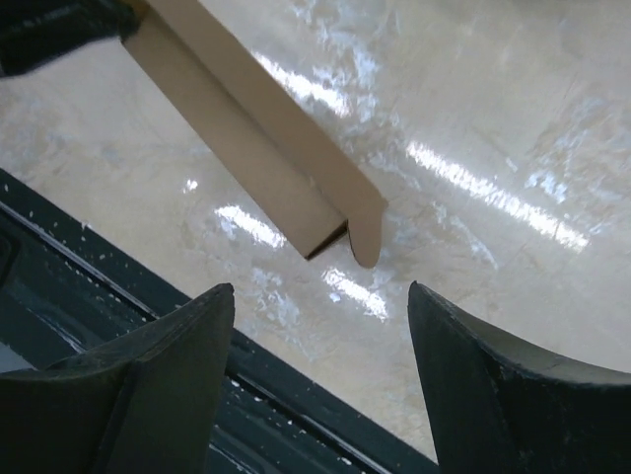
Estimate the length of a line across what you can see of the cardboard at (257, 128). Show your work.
Real span ≈ 5.3 cm
Edges: (222, 161), (291, 98)
Span in the image = sqrt((291 - 222)^2 + (161 - 98)^2) = 93 px
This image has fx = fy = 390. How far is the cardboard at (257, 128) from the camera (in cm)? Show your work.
Distance from the camera = focal length * real span / span in the image = 390 * 5.3 / 93 = 22.2 cm
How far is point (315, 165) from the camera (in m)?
0.207
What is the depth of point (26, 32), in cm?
18.2
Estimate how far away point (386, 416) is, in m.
0.313
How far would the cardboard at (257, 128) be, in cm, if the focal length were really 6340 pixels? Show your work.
Distance from the camera = focal length * real span / span in the image = 6340 * 5.3 / 93 = 361.3 cm
